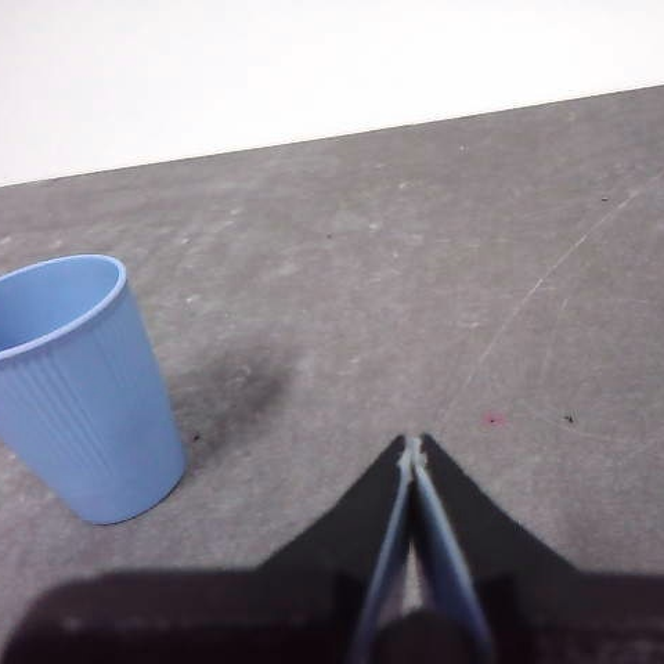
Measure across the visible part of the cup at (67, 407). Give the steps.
Physical span ≈ 12.1 cm
Edge pixels: (25, 267), (103, 524)
Apparent span = √((103 − 25)² + (524 − 267)²) = 269 px
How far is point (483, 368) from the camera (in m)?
0.336
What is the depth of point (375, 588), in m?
0.066
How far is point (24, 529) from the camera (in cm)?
29.6
